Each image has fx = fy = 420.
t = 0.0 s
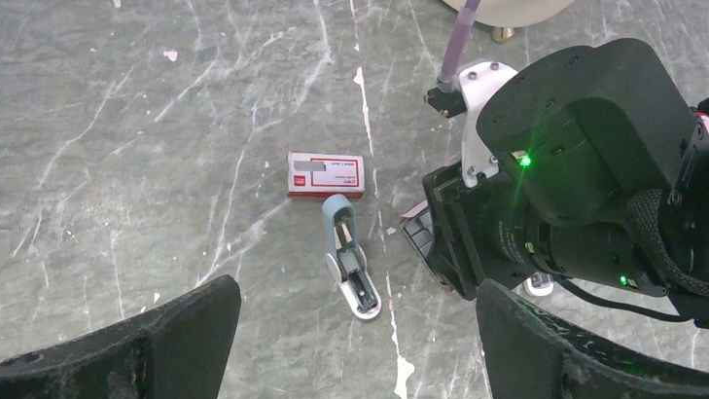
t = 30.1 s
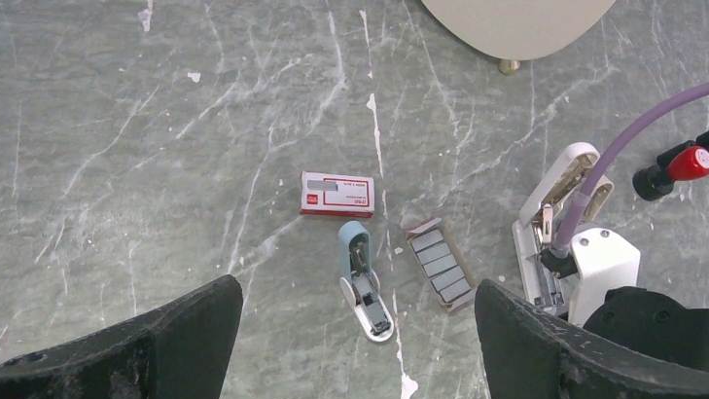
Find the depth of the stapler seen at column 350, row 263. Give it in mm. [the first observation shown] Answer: about 359 mm
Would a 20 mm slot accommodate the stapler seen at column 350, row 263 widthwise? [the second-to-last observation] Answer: no
